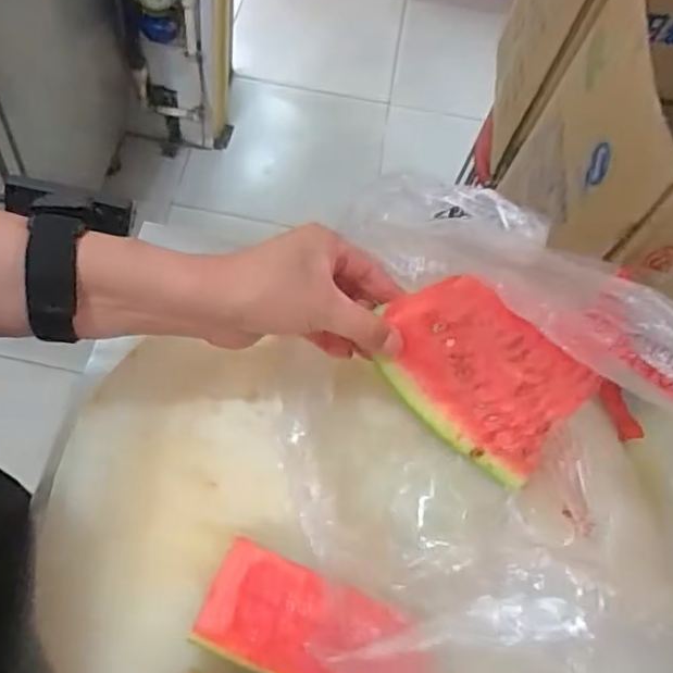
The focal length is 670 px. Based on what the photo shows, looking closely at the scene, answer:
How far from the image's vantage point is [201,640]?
1.145ft

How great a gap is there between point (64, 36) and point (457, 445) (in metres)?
1.480

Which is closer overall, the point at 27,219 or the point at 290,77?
the point at 27,219

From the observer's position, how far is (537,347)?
38.5 centimetres

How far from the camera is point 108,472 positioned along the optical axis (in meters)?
0.399

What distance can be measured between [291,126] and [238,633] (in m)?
1.832

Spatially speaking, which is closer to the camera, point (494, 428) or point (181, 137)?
point (494, 428)

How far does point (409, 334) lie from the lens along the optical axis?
1.245 feet

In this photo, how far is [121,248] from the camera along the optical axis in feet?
1.056

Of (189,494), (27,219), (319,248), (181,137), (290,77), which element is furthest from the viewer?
(290,77)

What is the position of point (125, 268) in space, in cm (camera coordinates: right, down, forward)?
(-10.5, -3.4, 32.1)

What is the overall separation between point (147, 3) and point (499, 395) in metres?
1.328

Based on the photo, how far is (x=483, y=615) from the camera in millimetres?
287

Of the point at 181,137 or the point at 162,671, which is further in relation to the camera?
the point at 181,137

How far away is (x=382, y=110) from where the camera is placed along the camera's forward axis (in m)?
1.971

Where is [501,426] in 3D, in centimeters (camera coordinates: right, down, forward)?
(9.4, 5.3, 40.1)

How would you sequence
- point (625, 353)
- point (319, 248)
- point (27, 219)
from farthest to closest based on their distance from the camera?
point (319, 248) > point (27, 219) > point (625, 353)

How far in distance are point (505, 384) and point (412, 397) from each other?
0.051 metres

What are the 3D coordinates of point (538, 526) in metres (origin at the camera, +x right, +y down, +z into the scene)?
(0.119, 0.114, 0.416)

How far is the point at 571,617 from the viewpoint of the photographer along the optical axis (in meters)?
0.275

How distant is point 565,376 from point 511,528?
0.099 metres

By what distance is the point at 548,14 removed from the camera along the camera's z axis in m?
0.990

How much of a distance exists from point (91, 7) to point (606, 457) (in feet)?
4.699
